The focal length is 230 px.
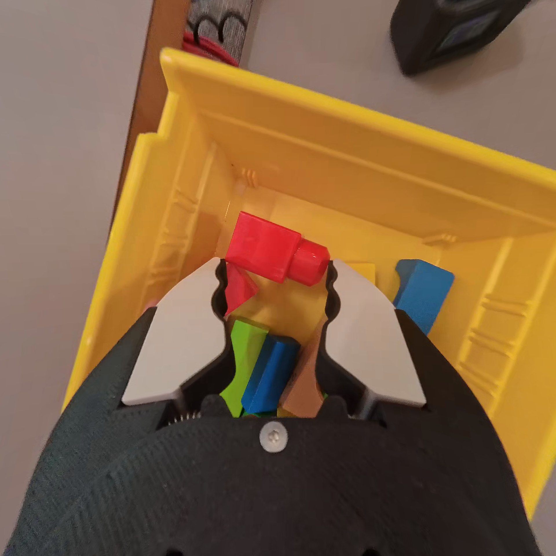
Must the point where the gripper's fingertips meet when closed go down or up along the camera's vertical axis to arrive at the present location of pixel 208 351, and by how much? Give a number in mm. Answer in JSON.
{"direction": "down", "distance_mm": 33}

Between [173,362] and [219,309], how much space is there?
0.033 metres

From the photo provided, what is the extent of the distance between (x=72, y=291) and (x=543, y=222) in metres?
0.272

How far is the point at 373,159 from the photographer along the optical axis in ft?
0.380

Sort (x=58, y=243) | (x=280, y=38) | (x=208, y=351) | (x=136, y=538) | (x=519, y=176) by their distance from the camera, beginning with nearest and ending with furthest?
1. (x=136, y=538)
2. (x=208, y=351)
3. (x=519, y=176)
4. (x=58, y=243)
5. (x=280, y=38)

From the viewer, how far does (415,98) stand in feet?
0.627

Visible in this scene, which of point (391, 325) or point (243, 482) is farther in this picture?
point (391, 325)

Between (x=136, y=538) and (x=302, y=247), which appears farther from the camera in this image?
(x=302, y=247)

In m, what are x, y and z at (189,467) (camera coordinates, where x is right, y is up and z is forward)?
(-0.017, -0.037, 0.045)

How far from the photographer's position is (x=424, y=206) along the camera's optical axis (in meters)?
0.144

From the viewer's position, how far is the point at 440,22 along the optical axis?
0.146 metres

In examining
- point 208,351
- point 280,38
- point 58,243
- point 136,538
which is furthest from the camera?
point 280,38

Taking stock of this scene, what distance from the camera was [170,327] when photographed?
0.267 feet

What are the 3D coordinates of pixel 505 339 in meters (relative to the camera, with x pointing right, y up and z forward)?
(0.127, -0.034, 0.131)

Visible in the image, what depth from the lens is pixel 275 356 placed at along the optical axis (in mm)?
178

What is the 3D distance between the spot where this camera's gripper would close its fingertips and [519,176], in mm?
116

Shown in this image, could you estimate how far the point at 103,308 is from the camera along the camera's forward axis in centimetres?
10.5

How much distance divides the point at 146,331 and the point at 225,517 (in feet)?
0.193

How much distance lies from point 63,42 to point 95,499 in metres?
0.207

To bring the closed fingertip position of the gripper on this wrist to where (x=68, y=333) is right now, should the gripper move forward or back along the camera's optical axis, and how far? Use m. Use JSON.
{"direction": "forward", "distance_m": 0.027}

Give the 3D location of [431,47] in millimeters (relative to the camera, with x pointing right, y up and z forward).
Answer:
(106, 160, 162)

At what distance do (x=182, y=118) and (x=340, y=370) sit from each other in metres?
0.130

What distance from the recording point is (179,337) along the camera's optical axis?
0.256 ft

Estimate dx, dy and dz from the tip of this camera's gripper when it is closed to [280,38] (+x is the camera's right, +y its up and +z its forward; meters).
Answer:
(0.003, 0.185, 0.045)

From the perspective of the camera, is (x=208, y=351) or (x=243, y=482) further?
(x=208, y=351)

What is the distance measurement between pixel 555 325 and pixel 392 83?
20.2 cm

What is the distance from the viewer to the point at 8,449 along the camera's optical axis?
0.190m
